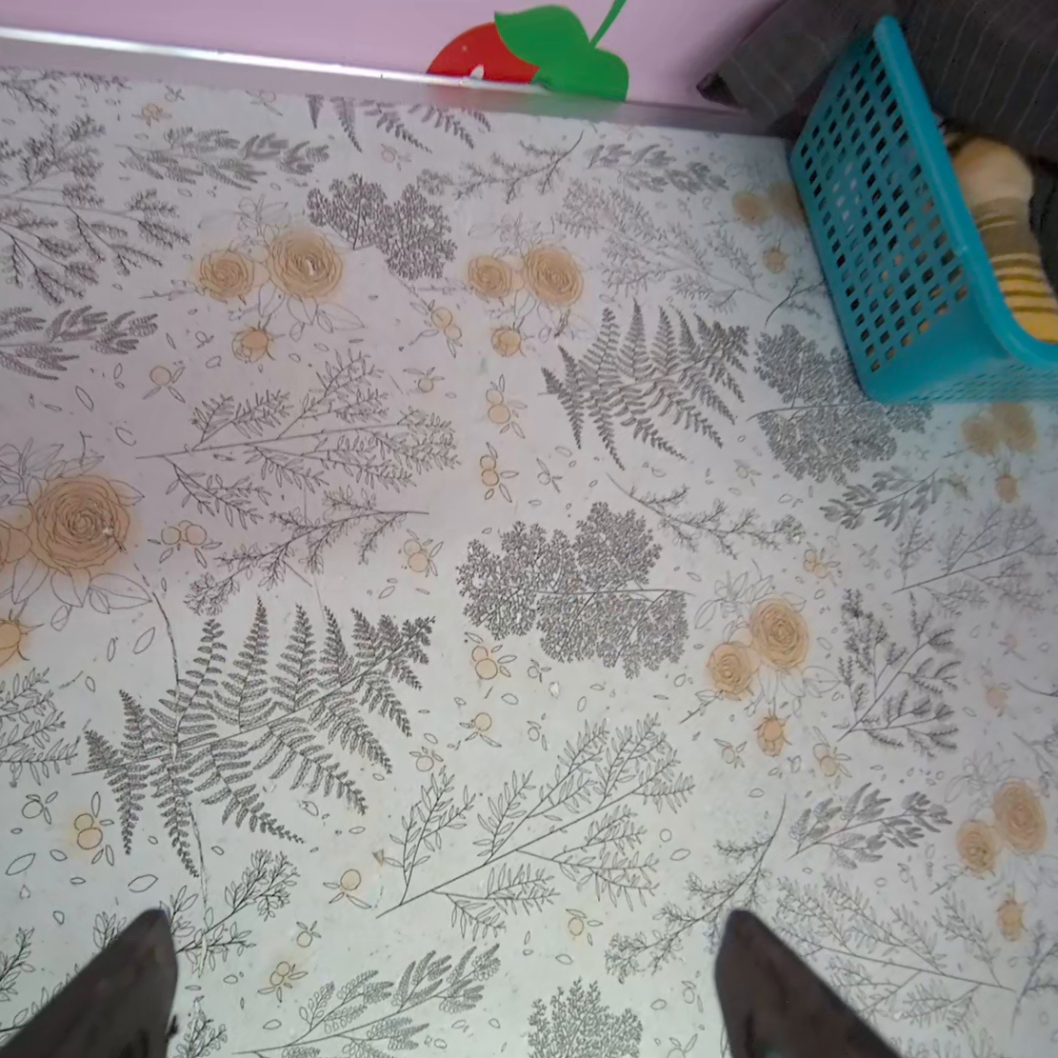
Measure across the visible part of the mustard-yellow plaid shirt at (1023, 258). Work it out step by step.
Real size: about 11.5 cm
Edges: (981, 136), (1053, 343)
Apparent size = sqrt((1053 - 981)^2 + (343 - 136)^2) = 219 px
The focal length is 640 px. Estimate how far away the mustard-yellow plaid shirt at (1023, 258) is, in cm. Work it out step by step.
Depth = focal length * real size / apparent size = 640 * 11.5 / 219 = 33.6 cm
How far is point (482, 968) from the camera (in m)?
0.282
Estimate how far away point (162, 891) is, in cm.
25.8
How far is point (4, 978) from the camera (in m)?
0.238
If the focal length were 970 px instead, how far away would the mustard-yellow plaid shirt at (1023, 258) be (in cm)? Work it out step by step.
Depth = focal length * real size / apparent size = 970 * 11.5 / 219 = 50.9 cm
